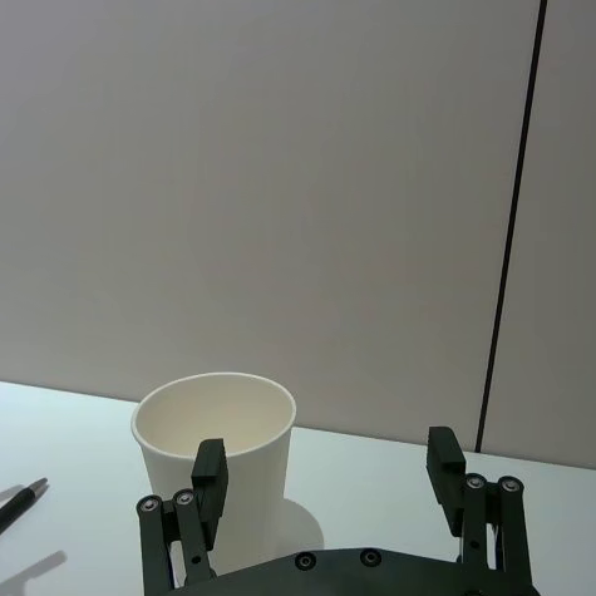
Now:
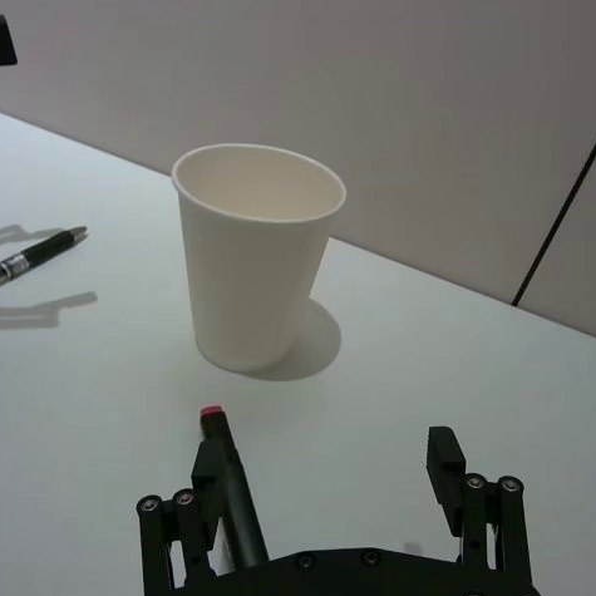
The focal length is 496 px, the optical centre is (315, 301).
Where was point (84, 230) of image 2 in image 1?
[45, 481]
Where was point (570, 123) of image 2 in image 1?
[469, 290]
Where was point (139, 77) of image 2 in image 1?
[85, 319]
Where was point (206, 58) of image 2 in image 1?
[145, 294]
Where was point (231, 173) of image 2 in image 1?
[186, 405]
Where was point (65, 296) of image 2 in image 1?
[31, 564]
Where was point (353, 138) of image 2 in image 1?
[290, 336]
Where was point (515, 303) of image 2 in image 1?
[477, 449]
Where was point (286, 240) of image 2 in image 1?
[250, 465]
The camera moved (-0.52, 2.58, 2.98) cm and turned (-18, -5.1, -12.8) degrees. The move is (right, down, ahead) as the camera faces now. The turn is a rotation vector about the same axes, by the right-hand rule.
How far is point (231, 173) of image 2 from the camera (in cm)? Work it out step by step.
In image 1: (186, 405)
Lens distortion: small
Without the rotation = (186, 405) rotated by (18, 5.1, 12.8) degrees = (231, 223)
Disparity in y = 223 - 173 = 50 px
Pixels from centre = 223 - 301 = -78 px
Depth = (focal length * move down - pixels from centre * move ahead) / disparity = (496 * 2.58 - (-78) * 2.98) / 50 = (1279.68 - (-232.44)) / 50 = 1512.12 / 50 = 30.2 cm
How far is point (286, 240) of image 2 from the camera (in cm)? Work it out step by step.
In image 1: (250, 465)
Lens distortion: small
Without the rotation = (250, 465) rotated by (18, 5.1, 12.8) degrees = (281, 292)
Disparity in y = 292 - 240 = 52 px
Pixels from centre = 292 - 301 = -9 px
Depth = (focal length * move down - pixels from centre * move ahead) / disparity = (496 * 2.58 - (-9) * 2.98) / 52 = (1279.68 - (-26.82)) / 52 = 1306.5 / 52 = 25.1 cm
